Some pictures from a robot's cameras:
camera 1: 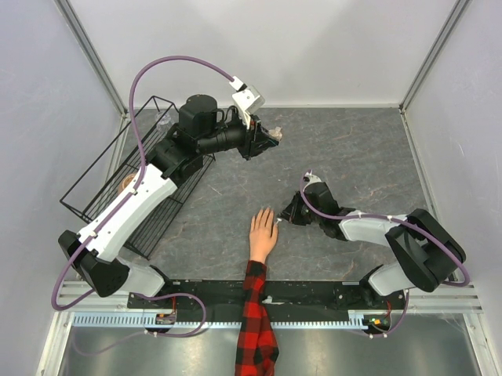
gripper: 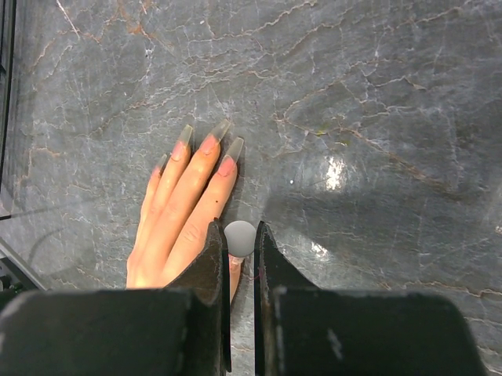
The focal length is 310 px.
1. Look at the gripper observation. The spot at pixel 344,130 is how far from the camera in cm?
The spot at pixel 344,130 is at a depth of 13.6 cm.
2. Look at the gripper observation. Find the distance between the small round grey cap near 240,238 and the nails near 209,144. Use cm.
The real-world distance between the small round grey cap near 240,238 and the nails near 209,144 is approximately 6.7 cm.
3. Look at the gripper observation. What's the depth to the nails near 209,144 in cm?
The camera's distance to the nails near 209,144 comes out to 17.3 cm.
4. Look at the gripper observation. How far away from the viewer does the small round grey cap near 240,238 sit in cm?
Looking through the camera, the small round grey cap near 240,238 is about 12.8 cm away.
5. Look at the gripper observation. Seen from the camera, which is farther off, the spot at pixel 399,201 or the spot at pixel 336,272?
Checking the spot at pixel 399,201 against the spot at pixel 336,272, the farther from the camera turns out to be the spot at pixel 336,272.
